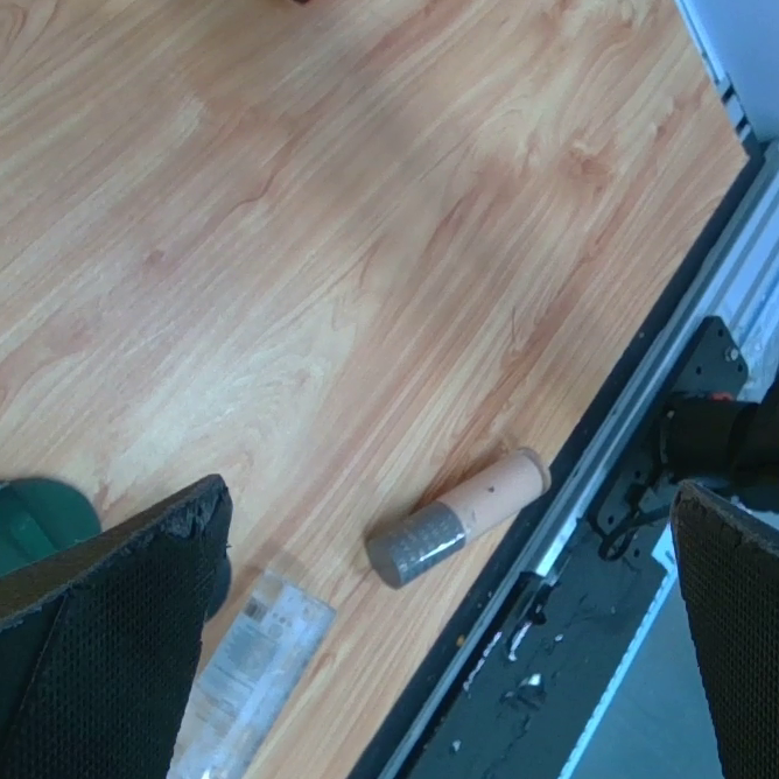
fingertips → the beige tube near (461, 518) (inches)	10.7
distance from fingertips to the metal rail near (645, 391) (inches)	16.5
gripper lateral delta to the green disc near (23, 524) (inches; positive means right)	-6.7
